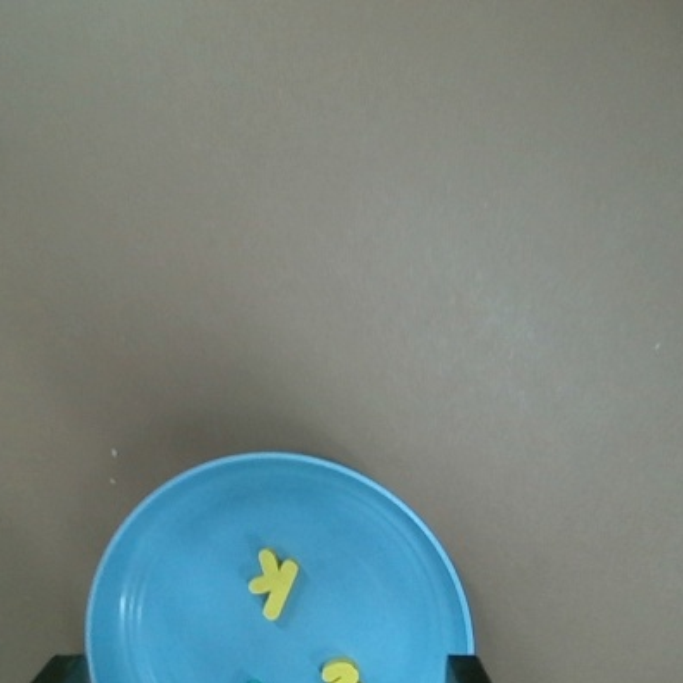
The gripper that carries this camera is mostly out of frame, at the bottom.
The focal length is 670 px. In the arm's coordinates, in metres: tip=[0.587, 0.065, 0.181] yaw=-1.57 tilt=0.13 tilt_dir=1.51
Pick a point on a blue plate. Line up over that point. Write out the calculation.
Blue plate: pixel (166, 623)
Where the gripper would land: (334, 512)
Offset right in the picture ≈ -0.091 m
Offset up in the picture ≈ -0.061 m
Picture right, in the arm's axes = (cos(yaw), sin(yaw)) = (cos(-1.57), sin(-1.57)) = (0.001, -1.000)
Picture up, in the arm's axes = (-sin(yaw), cos(yaw)) = (1.000, 0.001)
Move = offset right × picture right + offset up × picture up = -0.091 × (0.001, -1.000) + (-0.061) × (1.000, 0.001) = (-0.061, 0.091) m
Target = tip + move = (0.587, 0.065) + (-0.061, 0.091) = (0.526, 0.156) m
Length of the move = √((-0.061)² + 0.091²) = 0.110 m
Lined up already (within 0.02 m)? 0.110 ≥ 0.02, so no
